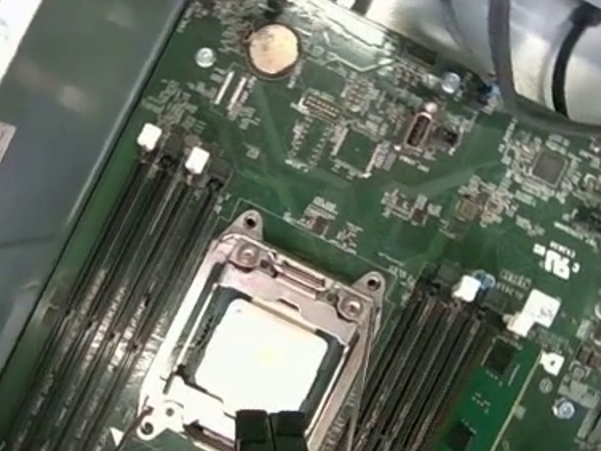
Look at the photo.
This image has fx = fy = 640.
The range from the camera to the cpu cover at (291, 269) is 0.25 meters.
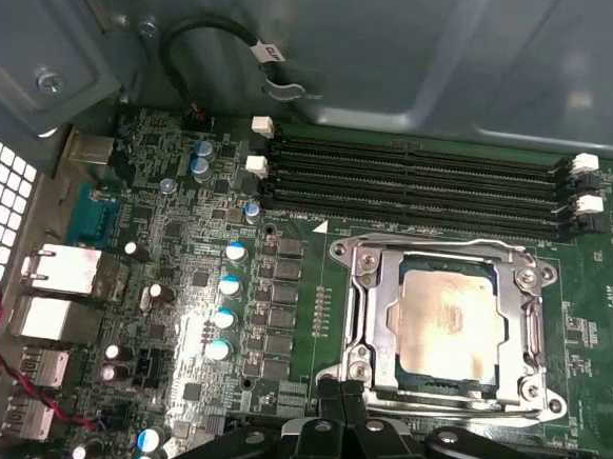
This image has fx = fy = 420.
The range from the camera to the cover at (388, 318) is 0.17 meters.
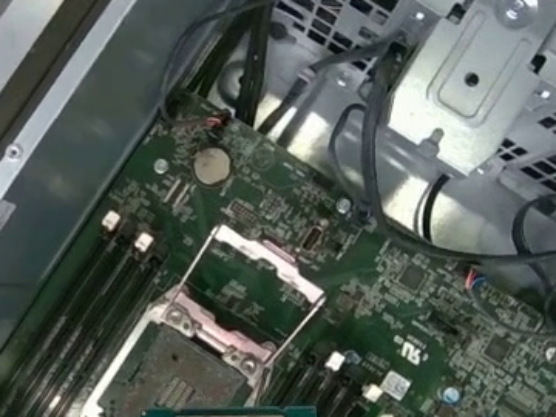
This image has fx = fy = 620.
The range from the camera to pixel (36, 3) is 0.36 meters.
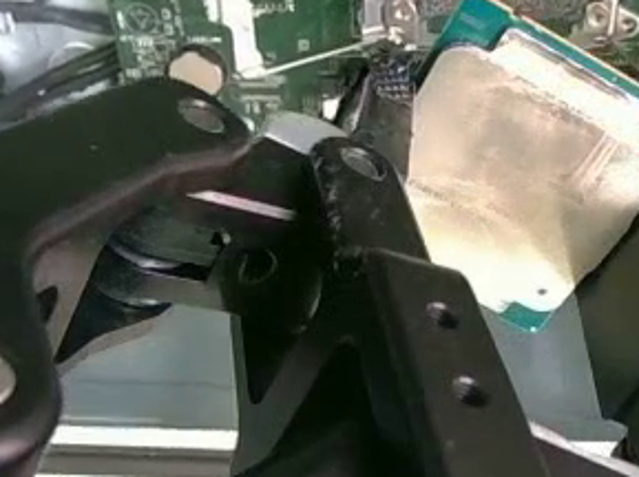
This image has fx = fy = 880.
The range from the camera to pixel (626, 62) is 0.31 meters.
